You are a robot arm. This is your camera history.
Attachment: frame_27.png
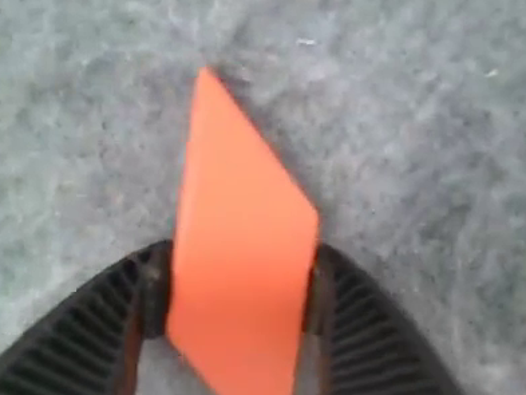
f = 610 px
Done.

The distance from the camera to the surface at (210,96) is 0.111 m.
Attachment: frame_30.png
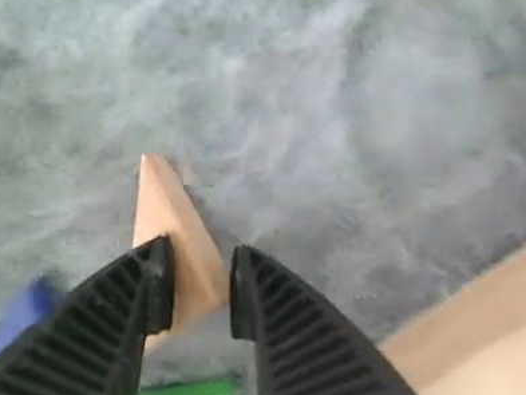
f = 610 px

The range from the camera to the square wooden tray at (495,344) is 0.145 m.
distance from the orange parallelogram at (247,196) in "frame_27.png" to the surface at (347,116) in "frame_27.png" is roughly 0.027 m
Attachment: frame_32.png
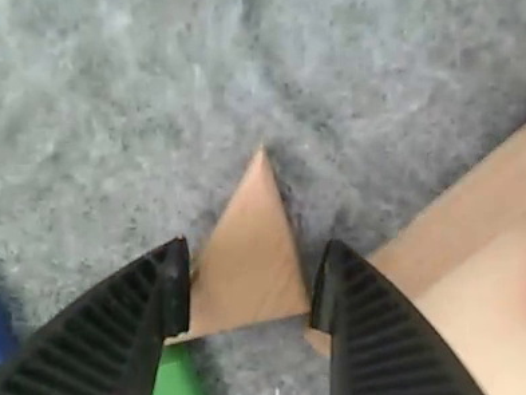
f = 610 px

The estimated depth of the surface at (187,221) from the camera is 0.128 m.
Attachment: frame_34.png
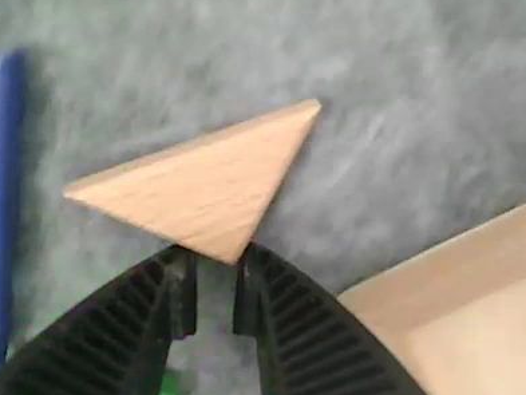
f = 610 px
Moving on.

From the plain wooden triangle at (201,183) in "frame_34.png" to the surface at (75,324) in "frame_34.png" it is 0.031 m.
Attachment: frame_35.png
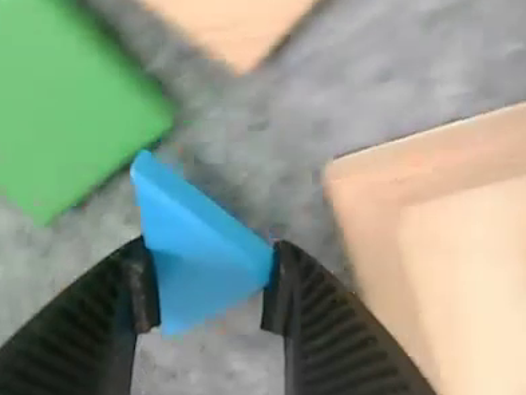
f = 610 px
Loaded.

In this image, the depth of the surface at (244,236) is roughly 0.116 m.
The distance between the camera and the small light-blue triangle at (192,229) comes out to 0.111 m.
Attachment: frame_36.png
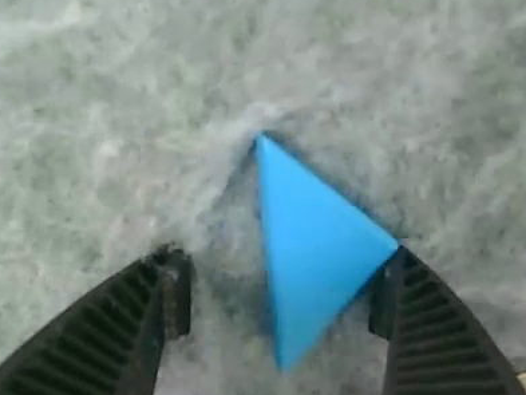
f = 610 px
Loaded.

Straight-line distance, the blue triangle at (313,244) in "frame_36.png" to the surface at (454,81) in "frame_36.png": 0.039 m.
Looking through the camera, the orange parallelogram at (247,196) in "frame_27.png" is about 0.110 m away.
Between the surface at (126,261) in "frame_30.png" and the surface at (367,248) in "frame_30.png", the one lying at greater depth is the surface at (367,248) in "frame_30.png".
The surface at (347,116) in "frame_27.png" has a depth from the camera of 0.119 m.
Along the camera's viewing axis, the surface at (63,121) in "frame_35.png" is 0.107 m out.
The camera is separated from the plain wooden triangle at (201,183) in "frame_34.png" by 0.106 m.
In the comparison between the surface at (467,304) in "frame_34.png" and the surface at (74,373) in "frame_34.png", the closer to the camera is the surface at (74,373) in "frame_34.png".
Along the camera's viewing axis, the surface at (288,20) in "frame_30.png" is 0.122 m out.
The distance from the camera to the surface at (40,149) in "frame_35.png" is 0.110 m.
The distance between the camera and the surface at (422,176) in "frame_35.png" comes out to 0.115 m.
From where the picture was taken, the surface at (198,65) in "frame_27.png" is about 0.114 m away.
